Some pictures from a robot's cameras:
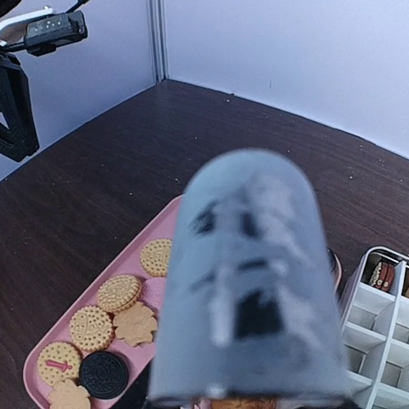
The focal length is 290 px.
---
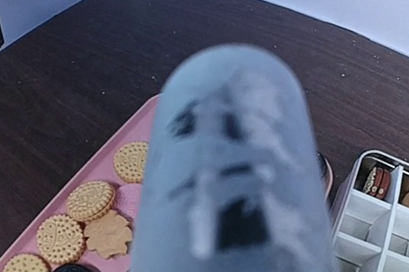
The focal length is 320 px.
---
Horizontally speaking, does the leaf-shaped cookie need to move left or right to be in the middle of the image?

Right

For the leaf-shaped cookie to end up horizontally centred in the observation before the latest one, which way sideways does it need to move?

Right

